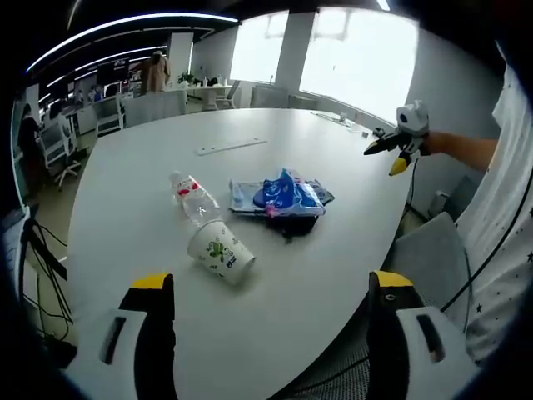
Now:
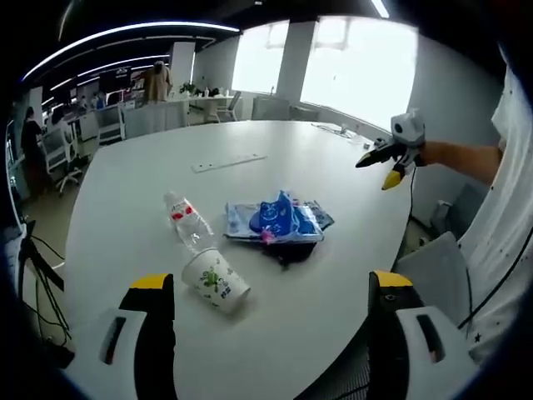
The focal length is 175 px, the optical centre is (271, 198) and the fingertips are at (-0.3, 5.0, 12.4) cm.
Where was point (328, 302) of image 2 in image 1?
[331, 273]
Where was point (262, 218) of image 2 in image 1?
[266, 194]
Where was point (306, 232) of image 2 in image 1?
[308, 205]
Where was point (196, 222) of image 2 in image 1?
[202, 196]
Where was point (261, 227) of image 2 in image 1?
[264, 202]
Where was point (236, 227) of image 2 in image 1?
[241, 202]
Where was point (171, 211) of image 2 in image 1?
[177, 188]
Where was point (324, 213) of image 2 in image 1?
[324, 191]
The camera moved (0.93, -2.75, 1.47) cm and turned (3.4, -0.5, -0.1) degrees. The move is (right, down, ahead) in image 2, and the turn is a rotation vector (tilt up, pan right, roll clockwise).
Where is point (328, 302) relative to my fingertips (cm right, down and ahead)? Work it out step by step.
In image 1: (331, 273)
Lens distortion: too large to triangulate
Estimated depth ≈ 24.8 cm
Right of the camera ≈ 9.7 cm
Down from the camera ≈ 17.6 cm
Offset = (right, down, depth) - fingertips = (9.7, 17.6, 24.8) - (-0.3, 5.0, 12.4) = (10.0, 12.6, 12.4) cm
Between the fingers? no
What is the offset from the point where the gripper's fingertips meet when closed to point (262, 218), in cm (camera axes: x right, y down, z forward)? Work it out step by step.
In image 1: (266, 194)
Lens distortion: small
Without the rotation = (266, 194) rotated by (-3.4, 0.5, 0.1) degrees = (268, 204)
Disparity in y = 204 - 218 = -14 px
Pixels from centre = 204 - 198 = 6 px
Depth = (focal length * move down - pixels from centre * move ahead) / disparity = (175 * (-2.75) - 6 * 1.47) / (-14) = (-481.25 - 8.82) / (-14) = -490.07 / (-14) = 35.0 cm
Right of the camera = (x - centre x) * depth / focal length = (262 - 271) * 35.0 / 175 = -1.8 cm
Down from the camera = (y - centre y) * depth / focal length = (218 - 198) * 35.0 / 175 = 4.0 cm
Offset = (right, down, depth) - fingertips = (-1.8, 4.0, 35.0) - (-0.3, 5.0, 12.4) = (-1.5, -1.0, 22.6) cm
Between the fingers? no
